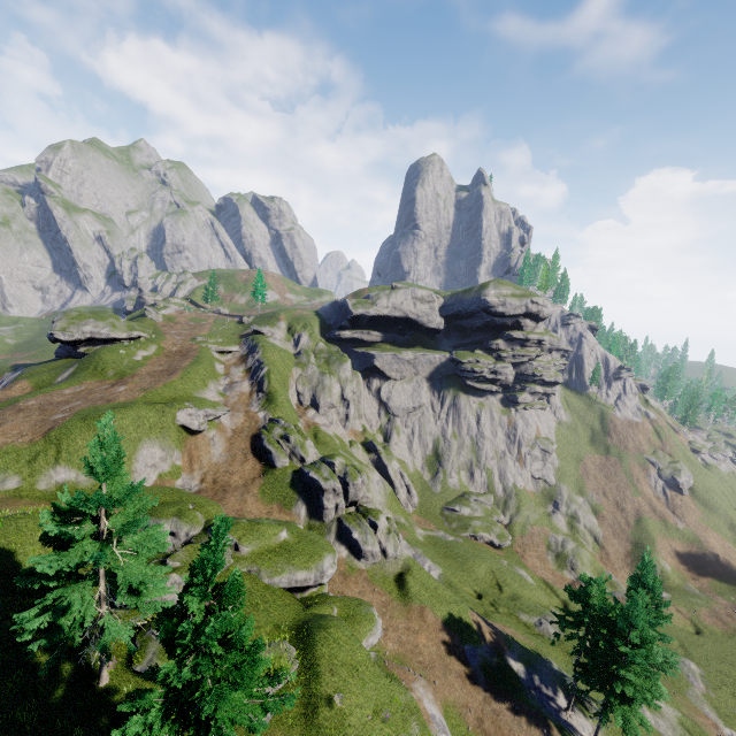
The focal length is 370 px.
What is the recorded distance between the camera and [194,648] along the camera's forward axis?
412 inches

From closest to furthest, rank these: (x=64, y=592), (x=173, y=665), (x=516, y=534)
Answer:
(x=173, y=665)
(x=64, y=592)
(x=516, y=534)

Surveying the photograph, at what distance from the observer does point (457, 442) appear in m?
72.8

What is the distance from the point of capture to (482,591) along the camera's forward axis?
47406 mm

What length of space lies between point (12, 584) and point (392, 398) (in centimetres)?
5855

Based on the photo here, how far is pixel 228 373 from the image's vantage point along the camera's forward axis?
58562 mm

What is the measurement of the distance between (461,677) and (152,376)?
157 ft

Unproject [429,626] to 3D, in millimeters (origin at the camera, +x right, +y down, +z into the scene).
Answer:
(5486, 23020, 32812)

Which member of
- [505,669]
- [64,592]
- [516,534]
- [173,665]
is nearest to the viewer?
[173,665]

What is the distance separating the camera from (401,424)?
72500 mm

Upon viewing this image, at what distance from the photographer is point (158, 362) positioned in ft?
179

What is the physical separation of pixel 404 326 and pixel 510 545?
44821mm

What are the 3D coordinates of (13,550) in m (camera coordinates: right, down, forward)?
(-21.53, 11.06, 22.33)

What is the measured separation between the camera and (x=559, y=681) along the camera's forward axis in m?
33.1

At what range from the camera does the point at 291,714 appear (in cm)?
1730

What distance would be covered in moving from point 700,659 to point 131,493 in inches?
2606

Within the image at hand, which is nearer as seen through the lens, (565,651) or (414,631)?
(414,631)

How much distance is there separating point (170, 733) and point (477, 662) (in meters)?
28.8

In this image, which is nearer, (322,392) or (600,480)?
(322,392)

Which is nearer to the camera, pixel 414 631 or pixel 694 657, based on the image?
pixel 414 631

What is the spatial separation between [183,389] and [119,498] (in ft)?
114

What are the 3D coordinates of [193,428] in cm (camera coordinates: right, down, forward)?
(-1971, 683, 4162)

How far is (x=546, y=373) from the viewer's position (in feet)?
257
